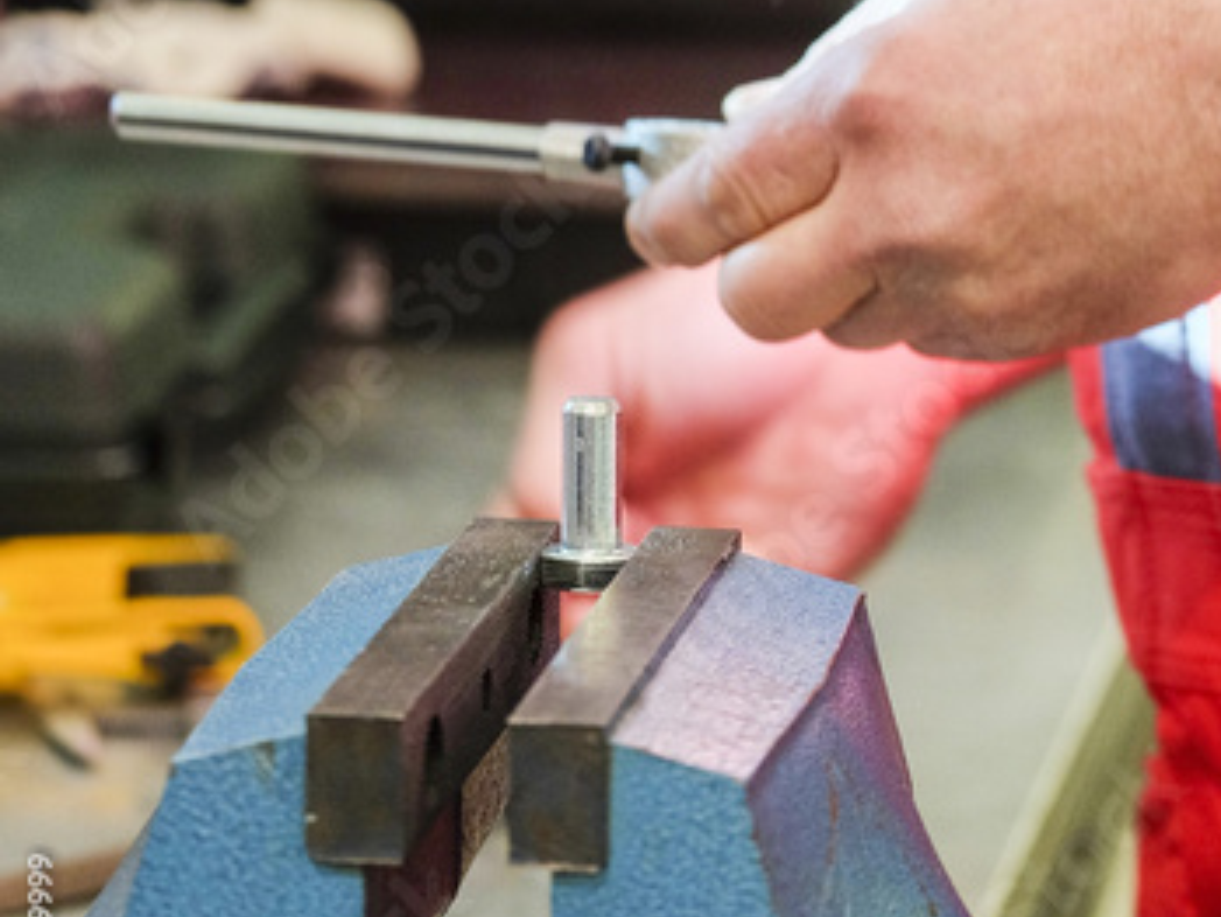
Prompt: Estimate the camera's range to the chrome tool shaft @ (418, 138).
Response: 68.9 centimetres

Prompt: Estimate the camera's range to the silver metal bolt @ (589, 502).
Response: 56.4 centimetres

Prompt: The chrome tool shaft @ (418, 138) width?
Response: 0.9 centimetres

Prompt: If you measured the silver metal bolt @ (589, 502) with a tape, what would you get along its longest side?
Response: 3.2 centimetres

